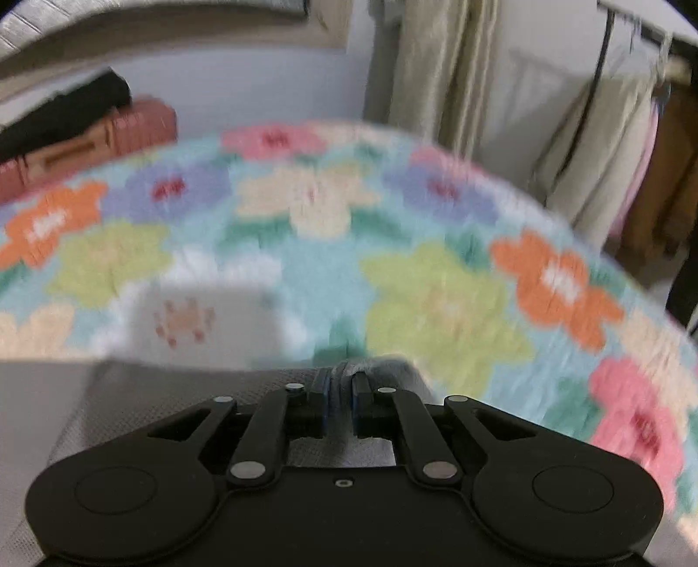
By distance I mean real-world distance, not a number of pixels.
> What distance separates point [222, 408] from point [461, 50]?
109.6 cm
> am i right that point [585, 135] is further from camera than point [461, 50]
nope
> What is the distance between point [585, 135] and point [295, 148], measured point to point?
57.7 cm
> How far from the camera would you say point [222, 408] is?
8.3 cm
> What's the camera's distance to point [295, 148]?
44.7 cm
> Does point [366, 389] appear deeper in the image than point [149, 435]?
yep
> Camera-to-point [332, 146] range?
46.8 cm
